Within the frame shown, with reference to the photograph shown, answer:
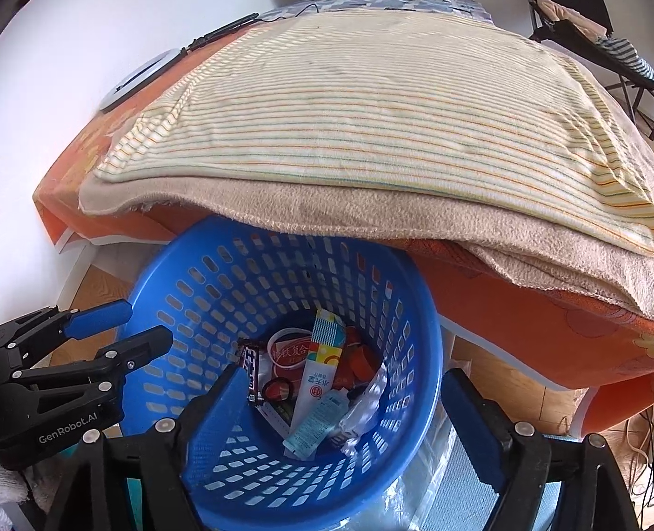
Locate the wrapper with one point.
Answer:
(250, 371)

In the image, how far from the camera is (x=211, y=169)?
167 mm

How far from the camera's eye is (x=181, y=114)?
0.23m

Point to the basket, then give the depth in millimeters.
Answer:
(228, 282), 291 millimeters

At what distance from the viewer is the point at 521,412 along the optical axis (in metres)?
0.31

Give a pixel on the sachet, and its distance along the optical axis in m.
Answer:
[314,385], 0.320 m

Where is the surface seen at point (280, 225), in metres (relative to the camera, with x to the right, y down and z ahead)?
(-0.024, -0.021, 0.147)

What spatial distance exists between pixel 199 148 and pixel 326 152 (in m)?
0.11

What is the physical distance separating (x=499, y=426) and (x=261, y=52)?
425 mm

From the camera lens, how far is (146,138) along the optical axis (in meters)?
0.23

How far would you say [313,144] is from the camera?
0.17 meters

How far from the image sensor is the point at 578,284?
102 mm

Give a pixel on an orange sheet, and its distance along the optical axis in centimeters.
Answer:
[549,338], 17.9 centimeters

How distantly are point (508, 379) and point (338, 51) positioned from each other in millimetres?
487

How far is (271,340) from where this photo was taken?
37.3cm

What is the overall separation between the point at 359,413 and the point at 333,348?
0.276ft

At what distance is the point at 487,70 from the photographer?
0.21 meters

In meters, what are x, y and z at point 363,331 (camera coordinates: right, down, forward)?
(0.045, 0.083, 0.353)

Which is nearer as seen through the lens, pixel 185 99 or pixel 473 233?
pixel 473 233

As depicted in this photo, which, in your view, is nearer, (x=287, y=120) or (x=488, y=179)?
(x=488, y=179)

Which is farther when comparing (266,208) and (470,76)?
(470,76)

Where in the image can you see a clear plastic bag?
(409, 492)
